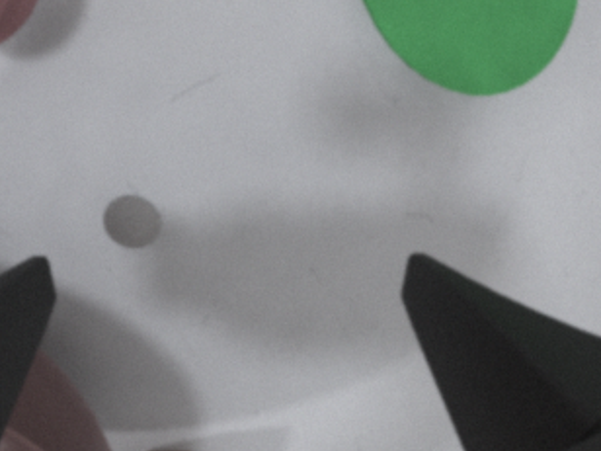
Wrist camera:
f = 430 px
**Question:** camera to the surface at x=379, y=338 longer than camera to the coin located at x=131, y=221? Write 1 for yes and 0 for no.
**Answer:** 1

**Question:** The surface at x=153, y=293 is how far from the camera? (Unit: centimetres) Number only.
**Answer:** 16.1

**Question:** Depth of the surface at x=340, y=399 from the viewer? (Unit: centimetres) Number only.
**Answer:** 21.4

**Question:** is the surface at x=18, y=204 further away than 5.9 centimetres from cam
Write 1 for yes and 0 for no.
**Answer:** 1

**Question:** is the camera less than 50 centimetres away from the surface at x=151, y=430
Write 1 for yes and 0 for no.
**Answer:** 1

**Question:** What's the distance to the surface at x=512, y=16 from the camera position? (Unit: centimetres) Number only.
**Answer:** 13.3

